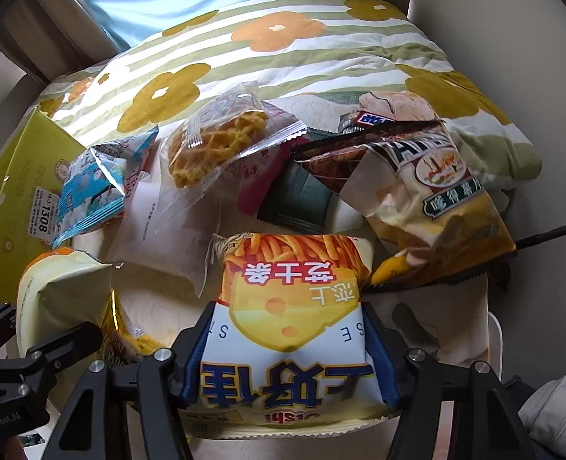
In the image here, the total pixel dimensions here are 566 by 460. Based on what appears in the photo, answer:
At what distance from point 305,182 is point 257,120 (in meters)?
0.059

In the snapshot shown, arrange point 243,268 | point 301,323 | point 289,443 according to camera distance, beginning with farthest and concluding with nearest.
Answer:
1. point 289,443
2. point 243,268
3. point 301,323

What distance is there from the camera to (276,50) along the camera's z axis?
0.518m

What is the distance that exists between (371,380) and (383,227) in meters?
0.071

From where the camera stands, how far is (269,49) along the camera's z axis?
52.3 cm

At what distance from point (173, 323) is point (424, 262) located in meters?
0.177

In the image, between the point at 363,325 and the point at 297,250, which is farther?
the point at 297,250

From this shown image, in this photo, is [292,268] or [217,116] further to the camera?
[217,116]

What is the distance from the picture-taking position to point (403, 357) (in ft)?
0.227

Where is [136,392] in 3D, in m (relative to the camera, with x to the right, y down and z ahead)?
(-0.051, 0.055, 0.058)

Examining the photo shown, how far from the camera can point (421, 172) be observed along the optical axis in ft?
0.318

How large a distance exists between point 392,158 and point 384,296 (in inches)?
3.63

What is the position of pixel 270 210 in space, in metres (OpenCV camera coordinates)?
(-0.009, -0.014, 0.176)

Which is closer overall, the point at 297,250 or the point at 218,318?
the point at 218,318

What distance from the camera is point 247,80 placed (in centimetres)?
49.6

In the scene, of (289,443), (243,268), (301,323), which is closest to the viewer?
(301,323)

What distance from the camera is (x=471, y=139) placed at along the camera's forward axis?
30.2 cm

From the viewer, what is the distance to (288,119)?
0.445 feet

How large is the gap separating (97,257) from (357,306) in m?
0.252

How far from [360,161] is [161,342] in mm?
191

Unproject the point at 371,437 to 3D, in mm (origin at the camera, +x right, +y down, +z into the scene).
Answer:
(64, 148, 117)

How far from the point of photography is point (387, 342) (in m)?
0.077

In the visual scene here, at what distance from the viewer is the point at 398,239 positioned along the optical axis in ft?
0.349
